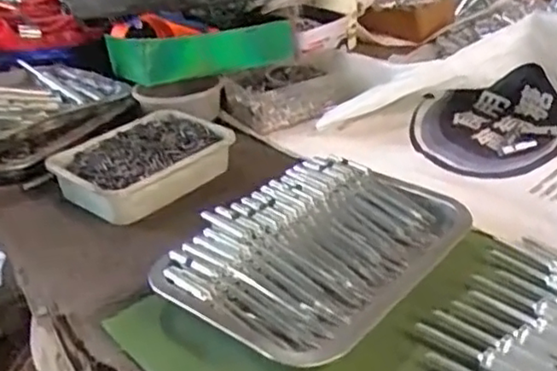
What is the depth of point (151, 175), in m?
0.71
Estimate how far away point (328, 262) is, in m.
0.55
